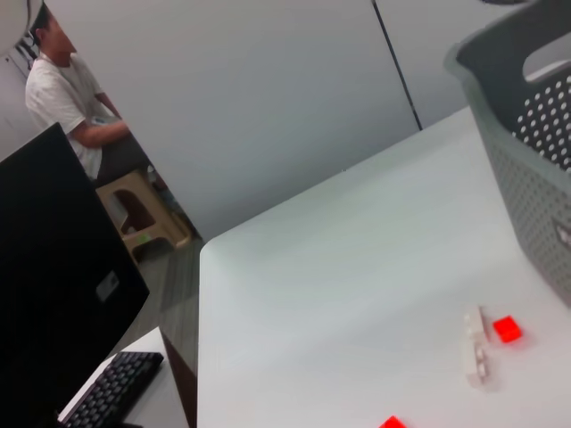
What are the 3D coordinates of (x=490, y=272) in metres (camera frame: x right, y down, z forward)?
(0.180, 0.049, 0.491)

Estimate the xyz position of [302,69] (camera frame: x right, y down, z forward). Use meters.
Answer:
(0.016, -0.205, 0.752)

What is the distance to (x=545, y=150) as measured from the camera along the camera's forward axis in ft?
1.609

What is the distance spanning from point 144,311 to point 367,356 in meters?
1.895

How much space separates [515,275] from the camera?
47.4cm

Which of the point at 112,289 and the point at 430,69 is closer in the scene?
the point at 430,69

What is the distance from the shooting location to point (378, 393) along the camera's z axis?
440 millimetres

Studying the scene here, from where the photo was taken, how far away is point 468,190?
0.608 m

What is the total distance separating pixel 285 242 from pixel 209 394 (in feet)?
0.758

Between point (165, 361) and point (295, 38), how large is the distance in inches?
23.37

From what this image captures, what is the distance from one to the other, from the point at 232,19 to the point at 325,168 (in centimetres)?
25.6

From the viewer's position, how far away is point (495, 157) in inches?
15.93

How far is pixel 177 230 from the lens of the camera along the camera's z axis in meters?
2.504

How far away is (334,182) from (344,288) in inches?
9.55

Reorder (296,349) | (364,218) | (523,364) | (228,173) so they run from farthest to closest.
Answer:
(228,173) → (364,218) → (296,349) → (523,364)

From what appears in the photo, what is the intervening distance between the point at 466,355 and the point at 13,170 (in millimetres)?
629

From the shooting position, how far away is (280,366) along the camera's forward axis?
1.712ft

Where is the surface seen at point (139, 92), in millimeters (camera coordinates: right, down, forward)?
(-209, -174, 752)

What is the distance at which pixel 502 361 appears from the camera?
1.348 feet

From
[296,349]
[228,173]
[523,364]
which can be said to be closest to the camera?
[523,364]

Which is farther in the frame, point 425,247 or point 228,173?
point 228,173

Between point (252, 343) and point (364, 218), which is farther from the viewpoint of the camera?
point (364, 218)

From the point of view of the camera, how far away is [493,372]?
0.407 meters
